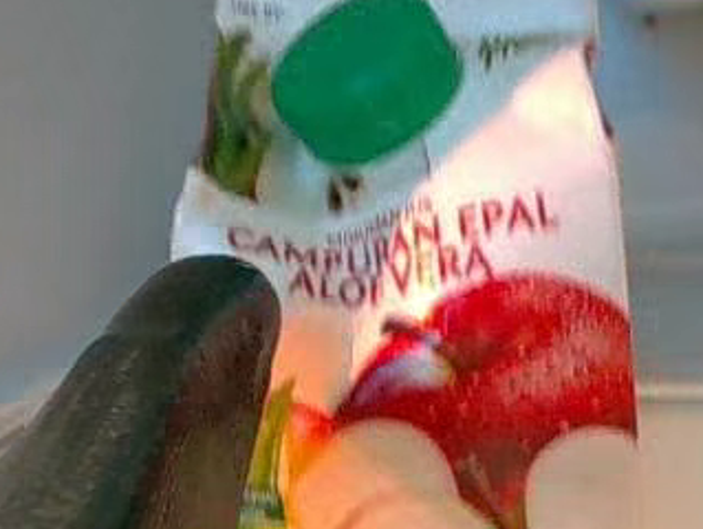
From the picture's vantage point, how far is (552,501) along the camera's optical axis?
0.116 m

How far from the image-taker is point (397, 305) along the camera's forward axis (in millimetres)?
125

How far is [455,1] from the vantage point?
0.147 m

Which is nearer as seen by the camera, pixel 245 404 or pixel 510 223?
pixel 245 404

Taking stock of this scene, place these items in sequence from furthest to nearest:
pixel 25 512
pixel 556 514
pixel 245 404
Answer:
pixel 556 514
pixel 245 404
pixel 25 512

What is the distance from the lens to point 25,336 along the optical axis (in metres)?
0.251

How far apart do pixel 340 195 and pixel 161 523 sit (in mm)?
78

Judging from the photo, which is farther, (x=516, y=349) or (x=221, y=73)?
(x=221, y=73)

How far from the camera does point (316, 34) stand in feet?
0.492

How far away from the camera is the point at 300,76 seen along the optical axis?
147 mm

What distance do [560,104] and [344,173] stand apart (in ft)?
0.115

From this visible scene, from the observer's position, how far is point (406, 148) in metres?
0.135

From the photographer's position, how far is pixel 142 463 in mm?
66

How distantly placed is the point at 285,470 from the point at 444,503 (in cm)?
2.3

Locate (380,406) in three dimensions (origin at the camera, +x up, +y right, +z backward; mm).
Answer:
(-19, 4, -122)

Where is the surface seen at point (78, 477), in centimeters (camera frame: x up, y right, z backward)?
(-1.5, -1.9, -6.5)

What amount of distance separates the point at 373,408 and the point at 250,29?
0.250ft

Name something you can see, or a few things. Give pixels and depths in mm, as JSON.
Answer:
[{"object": "juice carton", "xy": [415, 294], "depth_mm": 125}]
